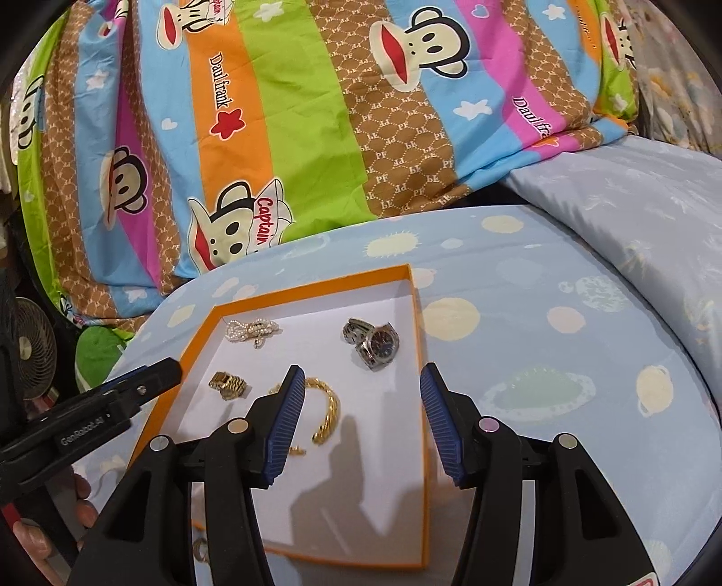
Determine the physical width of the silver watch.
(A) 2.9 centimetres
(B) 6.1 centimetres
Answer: (A) 2.9 centimetres
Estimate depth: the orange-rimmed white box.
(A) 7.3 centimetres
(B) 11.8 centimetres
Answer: (B) 11.8 centimetres
